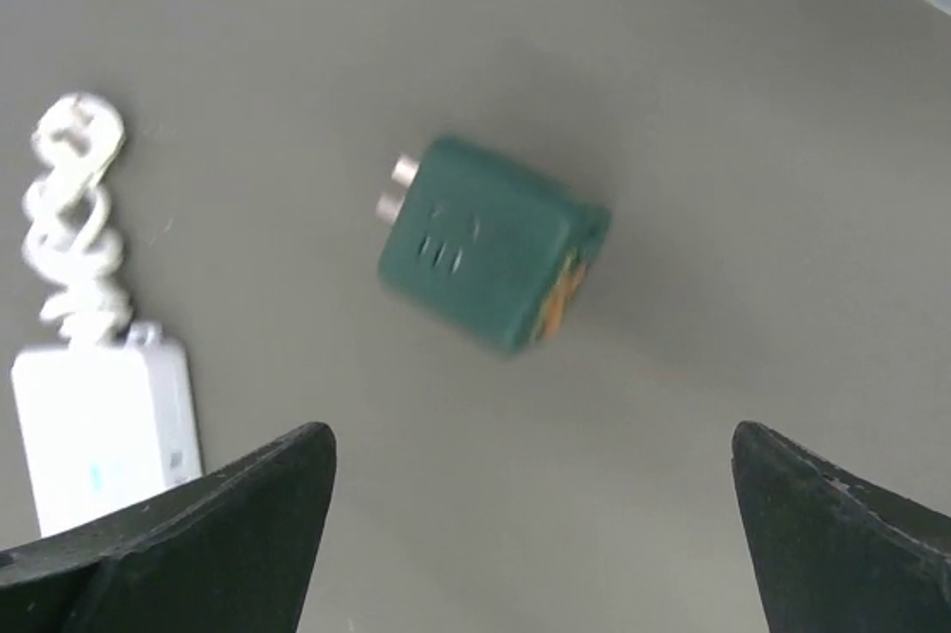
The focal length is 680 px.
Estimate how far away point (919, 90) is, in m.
0.227
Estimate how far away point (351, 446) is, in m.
0.307
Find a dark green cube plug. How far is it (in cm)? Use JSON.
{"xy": [493, 244], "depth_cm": 21.5}
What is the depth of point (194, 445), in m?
0.327
